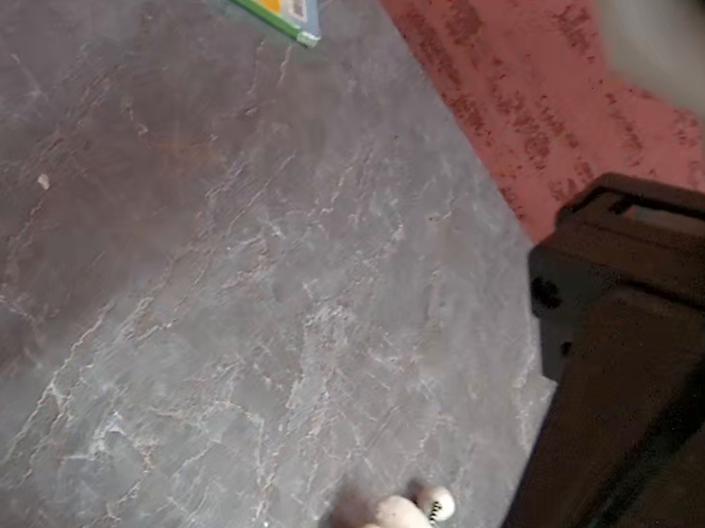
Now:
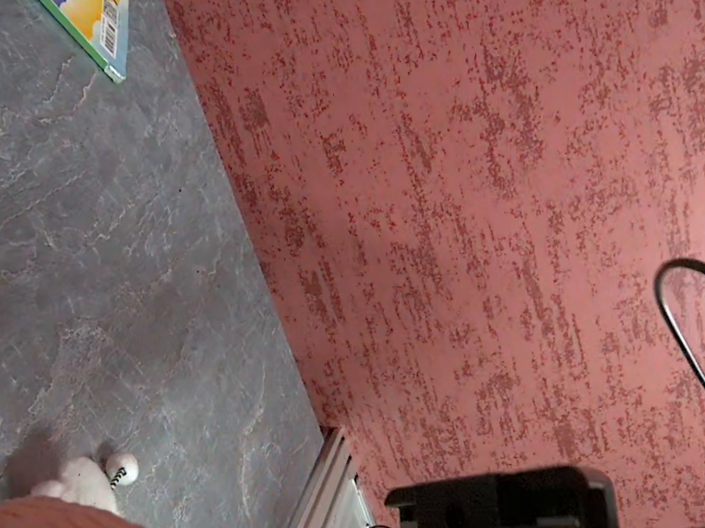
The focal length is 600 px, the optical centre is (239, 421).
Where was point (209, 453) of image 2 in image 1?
[481, 415]
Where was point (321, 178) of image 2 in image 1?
[562, 65]
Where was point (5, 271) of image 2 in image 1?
[241, 273]
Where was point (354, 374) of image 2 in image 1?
hidden
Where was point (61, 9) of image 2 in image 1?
out of view
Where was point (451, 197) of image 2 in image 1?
out of view
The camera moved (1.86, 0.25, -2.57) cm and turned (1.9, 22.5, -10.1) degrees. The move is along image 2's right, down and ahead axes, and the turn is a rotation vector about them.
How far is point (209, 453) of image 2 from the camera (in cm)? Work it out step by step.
In image 1: (481, 415)
Lens distortion: small
With the camera's turn undone = (481, 415) rotated by (-1.9, -22.5, 10.1) degrees = (230, 454)
Parallax in x = 230 - 209 = 21 px
Pixels from centre = 230 - 239 = -9 px
Depth = (focal length × move right - pixels from centre × move ahead) / parallax = (600 × 1.86 - (-9) × (-2.57)) / 21 = (1116 - 23.13) / 21 = 1092.87 / 21 = 52.0 cm
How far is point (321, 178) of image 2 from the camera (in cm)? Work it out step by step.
In image 1: (562, 65)
Lens distortion: small, but non-square pixels can throw off triangulation
Estimated depth ≈ 70.1 cm
